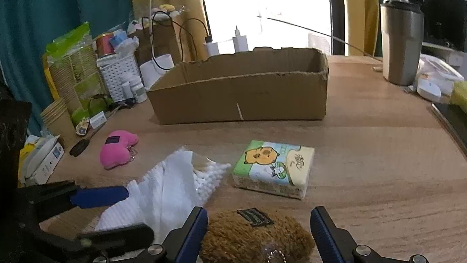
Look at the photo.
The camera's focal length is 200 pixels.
(1) If the brown plush were moved to the other side of the steel tumbler, which way would it travel in the picture, left or right?
A. right
B. left
Solution: A
(2) If a cloth were dragged sideways across the view toward the left, which would be the final one it met, the tissue pack or the steel tumbler?
A. the tissue pack
B. the steel tumbler
Solution: A
(3) A horizontal line sweeps up the photo from the bottom edge. Which of the tissue pack or the brown plush does it touch first?
A. the tissue pack
B. the brown plush
Solution: B
(4) Which would need a bigger patch of clear table to be put down, the tissue pack or the open cardboard box near column 242, row 91?
A. the tissue pack
B. the open cardboard box
Solution: B
(5) If you moved each item into the custom-cut foam slot meant for the other, which would refuse to go in, the open cardboard box near column 242, row 91 or the tissue pack?
A. the open cardboard box
B. the tissue pack
Solution: A
(6) If you ran a tape measure from the lens to each object, which of the tissue pack or the steel tumbler would give the larger reading?
A. the tissue pack
B. the steel tumbler
Solution: B
